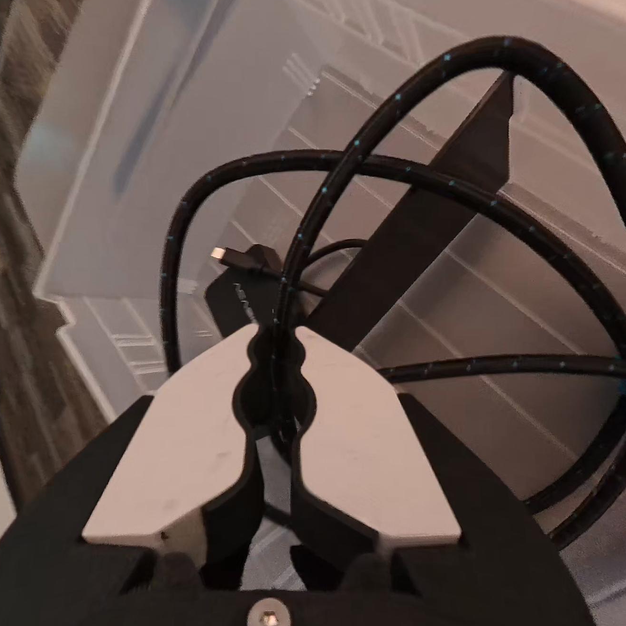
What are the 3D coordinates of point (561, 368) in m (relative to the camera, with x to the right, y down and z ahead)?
(0.079, 0.020, 0.129)

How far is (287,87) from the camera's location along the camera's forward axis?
0.24m

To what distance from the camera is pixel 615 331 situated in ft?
0.45

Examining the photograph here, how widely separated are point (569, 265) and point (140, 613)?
145 millimetres

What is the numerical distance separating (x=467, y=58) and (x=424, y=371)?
8.9 centimetres

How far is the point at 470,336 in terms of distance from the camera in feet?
0.65

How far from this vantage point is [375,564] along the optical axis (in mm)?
56

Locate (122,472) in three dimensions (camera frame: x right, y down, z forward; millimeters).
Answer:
(-38, 32, 68)

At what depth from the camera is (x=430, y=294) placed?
20.9 cm

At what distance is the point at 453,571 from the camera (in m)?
0.06

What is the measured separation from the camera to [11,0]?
6.785 ft

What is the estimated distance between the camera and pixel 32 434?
1887 mm

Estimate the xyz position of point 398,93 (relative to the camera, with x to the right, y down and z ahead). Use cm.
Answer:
(2.2, -5.6, 11.1)

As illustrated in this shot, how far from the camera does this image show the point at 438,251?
0.20 m
